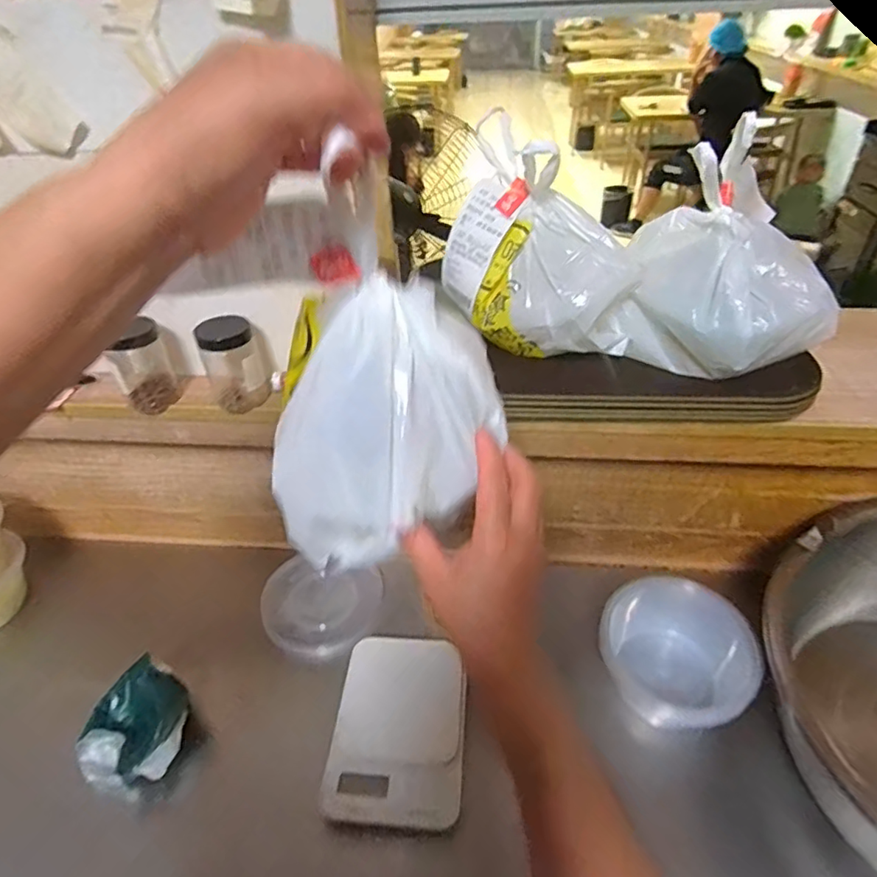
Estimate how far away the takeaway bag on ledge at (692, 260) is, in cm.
55.8
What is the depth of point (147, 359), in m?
0.606
